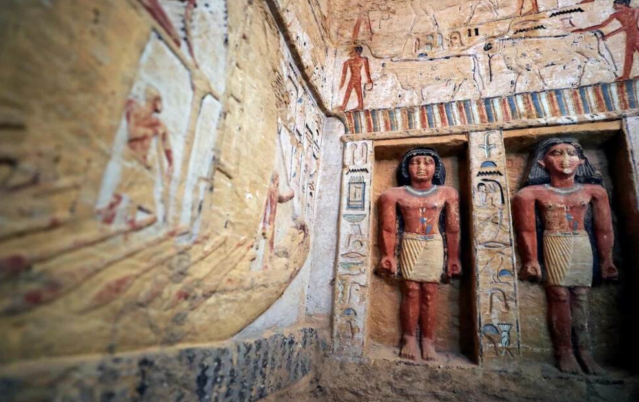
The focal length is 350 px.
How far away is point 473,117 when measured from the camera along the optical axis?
135 inches

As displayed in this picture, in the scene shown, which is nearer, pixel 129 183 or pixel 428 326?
pixel 129 183

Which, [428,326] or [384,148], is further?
[384,148]

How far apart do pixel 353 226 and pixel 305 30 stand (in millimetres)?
1996

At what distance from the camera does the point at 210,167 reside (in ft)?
6.16

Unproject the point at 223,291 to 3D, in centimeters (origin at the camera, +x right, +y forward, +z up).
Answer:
(-52, 192, -50)

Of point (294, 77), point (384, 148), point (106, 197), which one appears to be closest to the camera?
point (106, 197)

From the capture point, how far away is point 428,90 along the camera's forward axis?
147 inches

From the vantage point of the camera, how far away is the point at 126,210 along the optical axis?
137cm

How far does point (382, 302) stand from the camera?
3329mm

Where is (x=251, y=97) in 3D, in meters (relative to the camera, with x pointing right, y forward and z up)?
(-0.45, 2.31, 0.68)

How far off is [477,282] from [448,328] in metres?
0.53

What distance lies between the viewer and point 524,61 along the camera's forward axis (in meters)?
3.54

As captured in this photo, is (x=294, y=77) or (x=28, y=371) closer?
(x=28, y=371)

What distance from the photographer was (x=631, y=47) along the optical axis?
3.24m

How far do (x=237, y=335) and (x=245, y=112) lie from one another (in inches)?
54.1

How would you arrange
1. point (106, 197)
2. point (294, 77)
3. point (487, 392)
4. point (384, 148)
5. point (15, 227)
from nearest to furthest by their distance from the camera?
point (15, 227) < point (106, 197) < point (487, 392) < point (294, 77) < point (384, 148)

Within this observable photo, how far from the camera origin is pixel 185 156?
5.63 ft

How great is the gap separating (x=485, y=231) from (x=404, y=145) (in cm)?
116

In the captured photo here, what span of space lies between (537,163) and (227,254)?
9.59 feet

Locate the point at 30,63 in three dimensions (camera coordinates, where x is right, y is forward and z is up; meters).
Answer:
(-0.88, 1.07, 0.42)

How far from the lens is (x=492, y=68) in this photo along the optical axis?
3.62 m

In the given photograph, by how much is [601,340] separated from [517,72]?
2536 mm
